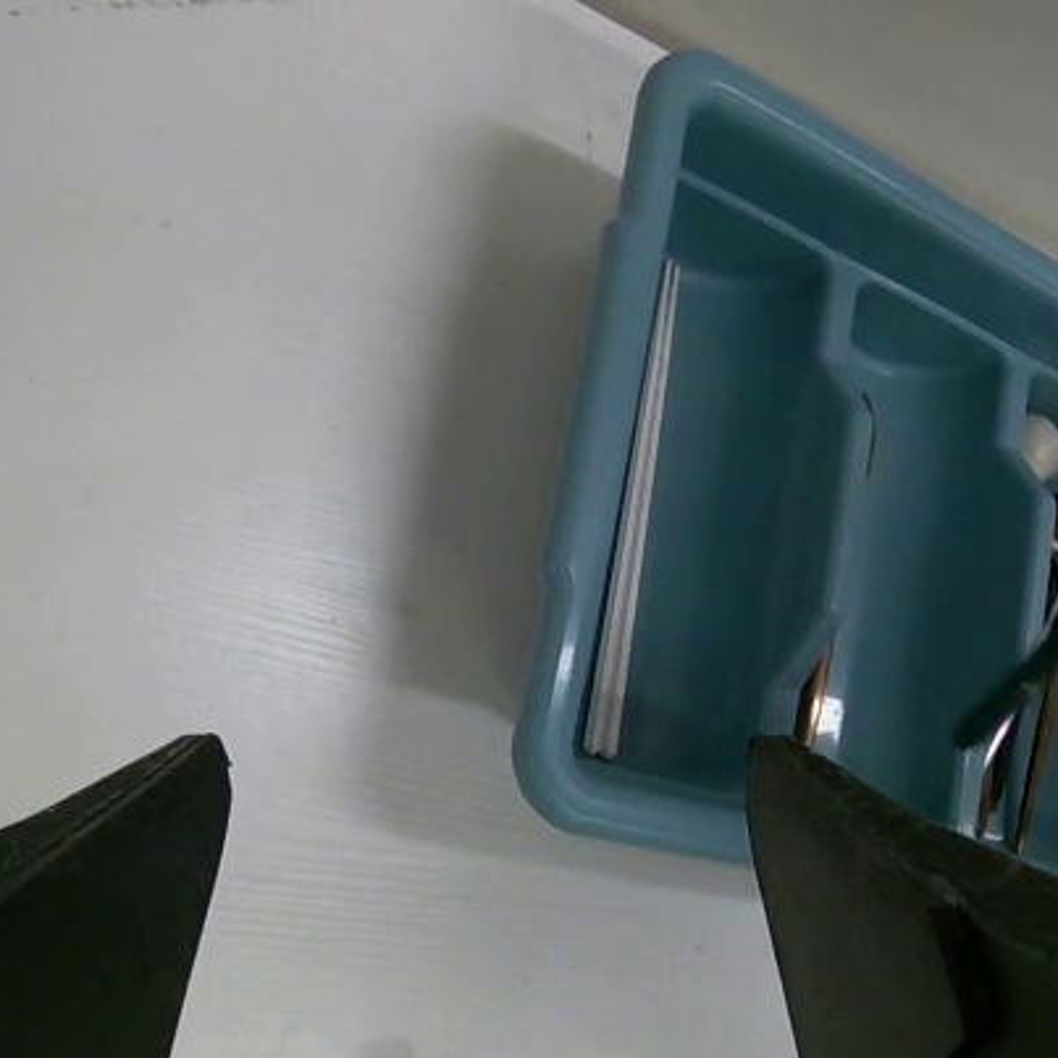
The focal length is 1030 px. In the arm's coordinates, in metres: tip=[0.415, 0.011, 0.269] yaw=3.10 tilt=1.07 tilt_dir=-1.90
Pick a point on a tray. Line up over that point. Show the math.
Tray: pixel (802, 452)
Going straight down, the gripper lands at: (187, 758)
Error right in the image ≈ 0.246 m
Error up in the image ≈ 0.131 m
Image right, in the arm's axes = (cos(yaw), sin(yaw)) = (cos(3.10), sin(3.10)) = (-0.999, 0.042)
Image up, in the arm's axes = (-sin(yaw), cos(yaw)) = (-0.042, -0.999)
Move = error right * image right + error up * image up = 0.246 * (-0.999, 0.042) + 0.131 * (-0.042, -0.999) = (-0.251, -0.121) m
Goal = tip + move = (0.415, 0.011) + (-0.251, -0.121) = (0.164, -0.110) m
Distance to move = sqrt((-0.251)^2 + (-0.121)^2) = 0.279 m
Lined up before the move (within 0.02 m)? 0.279 >= 0.02, so no
